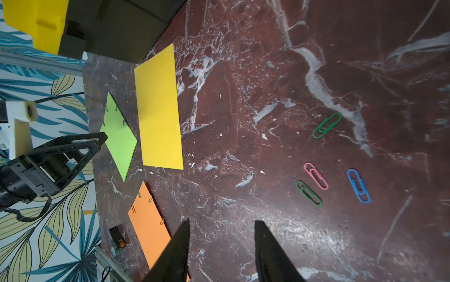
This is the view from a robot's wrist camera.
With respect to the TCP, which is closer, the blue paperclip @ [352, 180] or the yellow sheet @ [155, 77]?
That's the blue paperclip.
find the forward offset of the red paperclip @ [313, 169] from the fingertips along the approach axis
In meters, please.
Looks like 0.067 meters.
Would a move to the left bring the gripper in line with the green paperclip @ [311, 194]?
No
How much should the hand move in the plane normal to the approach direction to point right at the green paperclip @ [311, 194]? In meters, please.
Move the gripper 0.091 meters to the right and 0.030 meters down.
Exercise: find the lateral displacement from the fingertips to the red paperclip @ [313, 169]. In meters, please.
Estimate: 0.091 meters to the right.
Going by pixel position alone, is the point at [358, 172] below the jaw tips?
No.
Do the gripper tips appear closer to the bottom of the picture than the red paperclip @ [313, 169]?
Yes.
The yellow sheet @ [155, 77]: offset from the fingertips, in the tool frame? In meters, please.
The fingertips will meet the yellow sheet @ [155, 77] after a gripper-frame move of 0.136 meters to the left, 0.047 meters up and 0.275 meters forward.
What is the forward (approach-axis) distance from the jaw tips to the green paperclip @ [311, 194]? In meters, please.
0.057 meters more.
